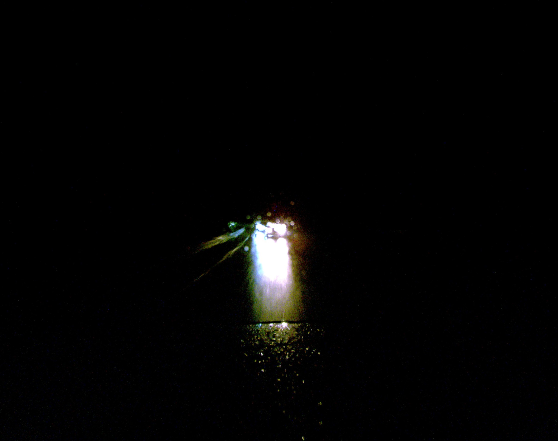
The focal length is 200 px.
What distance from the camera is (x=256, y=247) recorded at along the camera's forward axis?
1232 cm

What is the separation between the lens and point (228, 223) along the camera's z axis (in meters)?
27.3

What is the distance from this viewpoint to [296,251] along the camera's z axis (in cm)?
1056

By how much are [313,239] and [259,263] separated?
903 centimetres

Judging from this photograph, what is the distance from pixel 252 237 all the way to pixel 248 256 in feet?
37.4

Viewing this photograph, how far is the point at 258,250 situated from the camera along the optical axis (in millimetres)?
10973

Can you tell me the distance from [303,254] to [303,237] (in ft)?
28.8

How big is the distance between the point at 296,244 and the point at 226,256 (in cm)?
536

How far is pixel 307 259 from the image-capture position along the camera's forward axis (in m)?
8.34

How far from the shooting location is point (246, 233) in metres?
25.9

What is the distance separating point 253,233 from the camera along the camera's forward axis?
26925 mm

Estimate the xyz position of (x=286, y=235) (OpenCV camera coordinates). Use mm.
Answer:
(717, 1371, 20876)

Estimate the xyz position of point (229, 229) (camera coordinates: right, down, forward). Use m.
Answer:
(-6.93, 0.87, 26.84)

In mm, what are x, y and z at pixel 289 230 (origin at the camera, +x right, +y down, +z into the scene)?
(1465, 1140, 29666)

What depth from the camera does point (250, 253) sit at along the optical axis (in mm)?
10281

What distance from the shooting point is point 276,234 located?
750 inches
